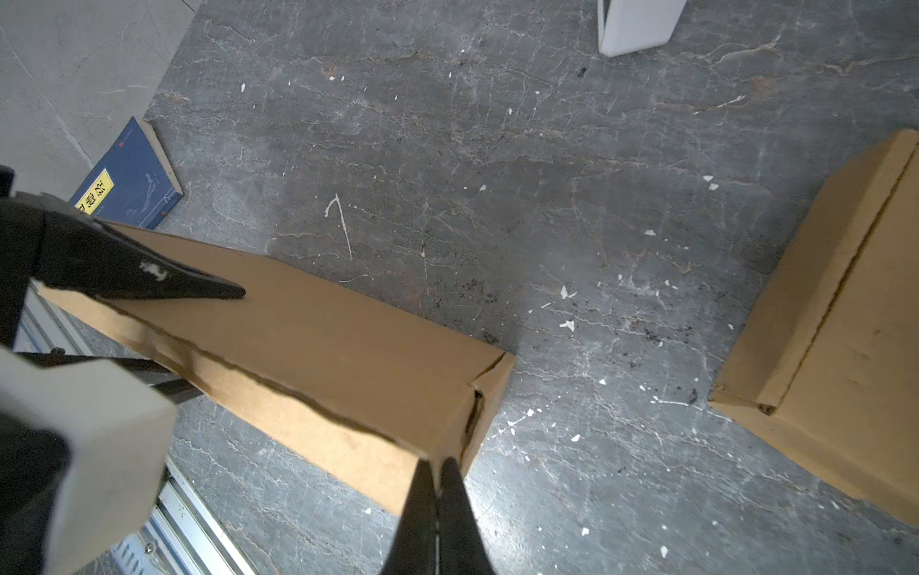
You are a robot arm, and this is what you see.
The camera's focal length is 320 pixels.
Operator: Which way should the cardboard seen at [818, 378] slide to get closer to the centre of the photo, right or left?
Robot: Left
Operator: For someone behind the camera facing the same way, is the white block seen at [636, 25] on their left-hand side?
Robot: No
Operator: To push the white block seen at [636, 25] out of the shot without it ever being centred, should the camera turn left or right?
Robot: Left
